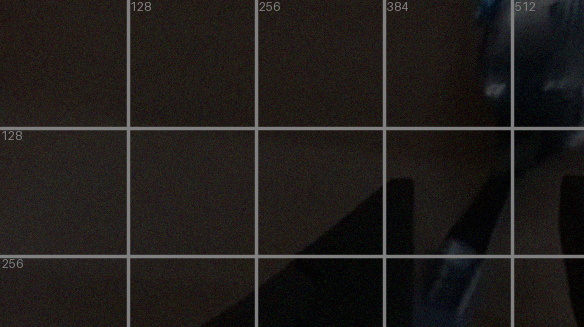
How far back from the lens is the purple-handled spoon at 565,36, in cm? It's about 10.7 cm away.
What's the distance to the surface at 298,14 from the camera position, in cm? Roughly 12.1 cm from the viewpoint.
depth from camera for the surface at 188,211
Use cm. Roughly 12.6 cm.
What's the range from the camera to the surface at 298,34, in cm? 12.2 cm or so.
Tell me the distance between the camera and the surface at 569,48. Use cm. It's roughly 10.7 cm from the lens.
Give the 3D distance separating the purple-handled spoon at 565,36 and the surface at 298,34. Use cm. 5.0 cm
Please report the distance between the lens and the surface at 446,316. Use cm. Depth: 12.0 cm.
